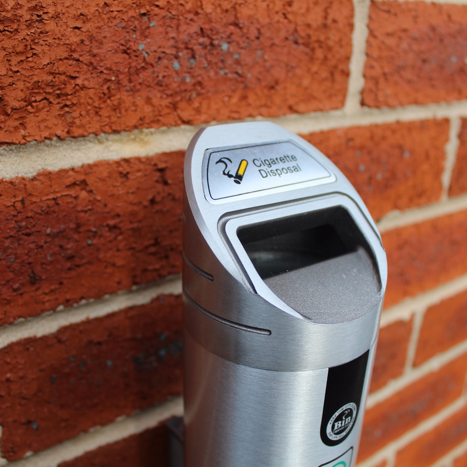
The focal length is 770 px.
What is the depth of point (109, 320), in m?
0.419
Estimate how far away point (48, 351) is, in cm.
40.2
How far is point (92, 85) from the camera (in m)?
0.376
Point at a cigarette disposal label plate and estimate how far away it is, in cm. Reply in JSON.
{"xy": [260, 169], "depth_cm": 35.1}
